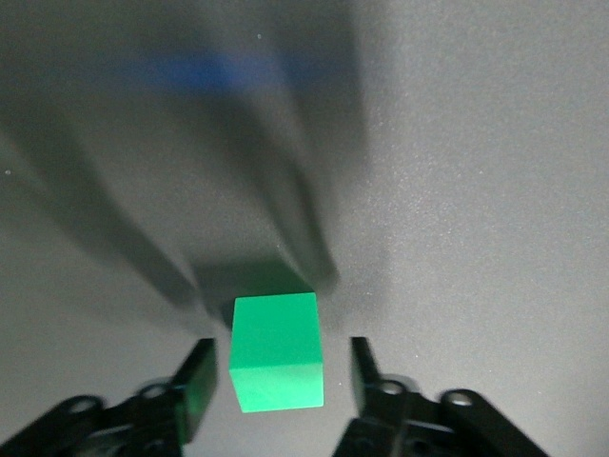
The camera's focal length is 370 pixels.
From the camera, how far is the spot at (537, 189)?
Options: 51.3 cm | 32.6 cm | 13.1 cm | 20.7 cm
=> 13.1 cm
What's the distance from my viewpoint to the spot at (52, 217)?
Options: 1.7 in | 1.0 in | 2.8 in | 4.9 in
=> 4.9 in
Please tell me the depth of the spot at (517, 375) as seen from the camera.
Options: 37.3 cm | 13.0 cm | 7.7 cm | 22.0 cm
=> 22.0 cm
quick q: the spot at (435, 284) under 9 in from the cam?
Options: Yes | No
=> Yes
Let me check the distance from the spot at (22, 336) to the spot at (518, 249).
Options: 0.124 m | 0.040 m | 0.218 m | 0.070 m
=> 0.218 m
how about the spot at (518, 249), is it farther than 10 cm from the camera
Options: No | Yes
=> Yes
